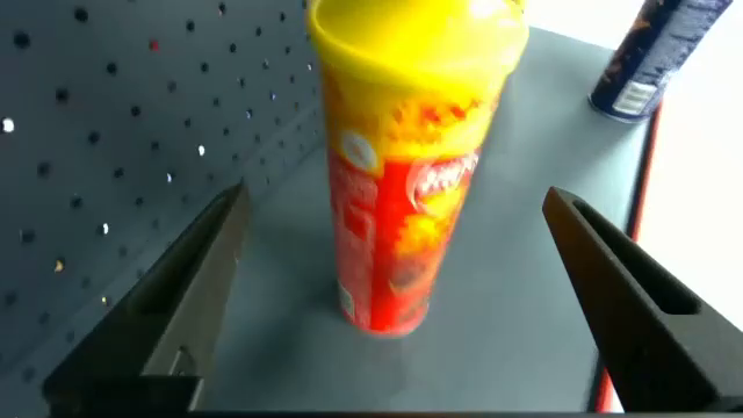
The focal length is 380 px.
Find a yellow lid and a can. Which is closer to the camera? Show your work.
Yellow lid: pixel (424, 42), depth ≈ 11.4 cm
Can: pixel (671, 24), depth ≈ 35.0 cm
Compare the depths: 11.4 < 35.0
Closer: yellow lid
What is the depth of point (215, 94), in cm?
26.0
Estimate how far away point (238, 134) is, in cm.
29.3
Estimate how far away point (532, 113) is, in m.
0.431
